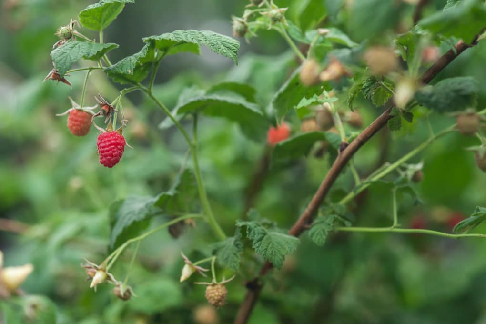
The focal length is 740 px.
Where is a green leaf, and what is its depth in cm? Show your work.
Position in the image: (195, 42)
Endpoints: (143, 38), (238, 46)
Size in the image = √((238 − 143)² + (46 − 38)²) = 95 px
Actual size ≈ 4.7 cm
Distance = focal length × actual size ÷ size in the image = 740 × 4.7 ÷ 95 = 36.6 cm
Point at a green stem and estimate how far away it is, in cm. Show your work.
Position in the image: (197, 167)
Endpoints: (141, 85), (224, 238)
Size in the image = √((224 − 141)² + (238 − 85)²) = 174 px
Actual size ≈ 10.1 cm
Distance = focal length × actual size ÷ size in the image = 740 × 10.1 ÷ 174 = 43.0 cm
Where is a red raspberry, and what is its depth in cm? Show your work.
Position in the image: (110, 147)
Endpoints: (108, 167), (113, 130)
Size in the image = √((113 − 108)² + (167 − 130)²) = 37 px
Actual size ≈ 1.8 cm
Distance = focal length × actual size ÷ size in the image = 740 × 1.8 ÷ 37 = 36.0 cm
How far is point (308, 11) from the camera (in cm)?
45.5
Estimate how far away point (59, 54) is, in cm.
35.0
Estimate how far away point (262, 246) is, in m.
0.372
